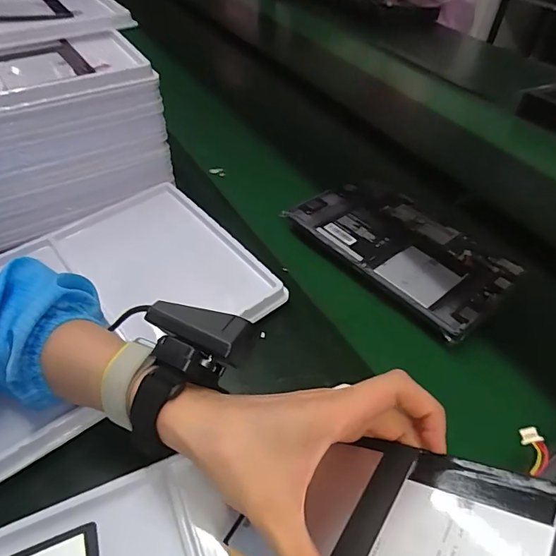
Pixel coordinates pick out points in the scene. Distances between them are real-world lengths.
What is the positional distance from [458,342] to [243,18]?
1.063m

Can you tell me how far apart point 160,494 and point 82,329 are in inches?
5.18

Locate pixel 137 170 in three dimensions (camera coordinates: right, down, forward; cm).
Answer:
(-17.2, -13.2, 54.3)

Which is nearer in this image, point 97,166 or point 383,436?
point 383,436

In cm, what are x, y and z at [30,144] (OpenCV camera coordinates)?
(-26.1, -14.1, 46.7)

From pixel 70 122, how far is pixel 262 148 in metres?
0.344

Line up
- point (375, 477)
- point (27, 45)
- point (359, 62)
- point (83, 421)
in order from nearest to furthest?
point (375, 477) → point (83, 421) → point (27, 45) → point (359, 62)

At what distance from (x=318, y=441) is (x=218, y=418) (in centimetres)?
6.0

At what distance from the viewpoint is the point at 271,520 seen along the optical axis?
222mm

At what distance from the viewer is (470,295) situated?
1.570ft

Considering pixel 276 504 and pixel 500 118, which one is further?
pixel 500 118

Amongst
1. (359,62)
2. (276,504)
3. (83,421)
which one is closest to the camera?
(276,504)

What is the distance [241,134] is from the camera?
0.769 metres

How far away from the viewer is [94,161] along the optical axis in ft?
1.672

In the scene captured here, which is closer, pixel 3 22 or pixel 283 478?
pixel 283 478

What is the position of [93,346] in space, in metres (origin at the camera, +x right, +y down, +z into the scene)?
(-0.131, 0.049, 0.316)

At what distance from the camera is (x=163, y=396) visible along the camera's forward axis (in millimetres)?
266

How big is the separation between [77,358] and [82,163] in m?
0.280

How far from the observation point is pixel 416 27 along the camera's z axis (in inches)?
51.93

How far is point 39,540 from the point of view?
0.295 m

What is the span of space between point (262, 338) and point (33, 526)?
236 mm

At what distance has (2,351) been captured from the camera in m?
0.325

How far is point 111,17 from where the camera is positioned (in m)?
0.551
